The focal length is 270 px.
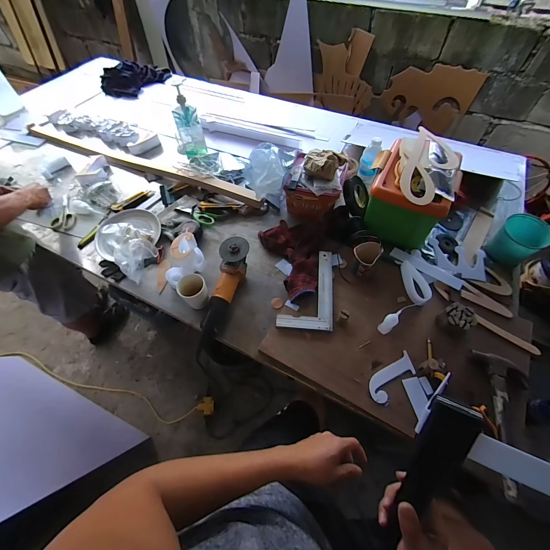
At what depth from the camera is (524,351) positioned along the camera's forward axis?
0.657 m

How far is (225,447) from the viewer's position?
1.222 m

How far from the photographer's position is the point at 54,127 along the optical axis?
50.11 inches

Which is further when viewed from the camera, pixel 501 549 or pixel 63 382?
pixel 63 382

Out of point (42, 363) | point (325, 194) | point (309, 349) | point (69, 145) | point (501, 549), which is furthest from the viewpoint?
point (42, 363)

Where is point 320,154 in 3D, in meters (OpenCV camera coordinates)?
(0.147, -0.380, 0.847)

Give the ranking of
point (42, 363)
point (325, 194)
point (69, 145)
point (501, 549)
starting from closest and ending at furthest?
point (325, 194) < point (501, 549) < point (69, 145) < point (42, 363)

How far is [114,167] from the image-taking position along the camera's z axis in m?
1.119

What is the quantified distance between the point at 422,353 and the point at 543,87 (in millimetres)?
1598

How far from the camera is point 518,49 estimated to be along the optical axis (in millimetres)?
1251

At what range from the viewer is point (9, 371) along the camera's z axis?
4.099 ft

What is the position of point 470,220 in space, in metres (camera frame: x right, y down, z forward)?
(0.653, -0.182, 0.888)

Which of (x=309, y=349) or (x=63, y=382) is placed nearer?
(x=309, y=349)

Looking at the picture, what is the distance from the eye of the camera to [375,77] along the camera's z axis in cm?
160.2

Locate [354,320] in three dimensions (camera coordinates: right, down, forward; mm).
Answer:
(210, 122, 701)

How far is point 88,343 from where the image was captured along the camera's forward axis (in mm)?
1460

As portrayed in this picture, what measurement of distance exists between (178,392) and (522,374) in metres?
1.314

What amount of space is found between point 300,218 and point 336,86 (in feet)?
4.471

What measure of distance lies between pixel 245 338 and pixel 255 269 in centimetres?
22.1

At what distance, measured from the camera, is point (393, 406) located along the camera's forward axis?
598mm

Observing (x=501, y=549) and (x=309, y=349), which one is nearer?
(x=309, y=349)

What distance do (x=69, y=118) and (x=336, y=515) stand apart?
1.754 m

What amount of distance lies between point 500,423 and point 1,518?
119.5cm
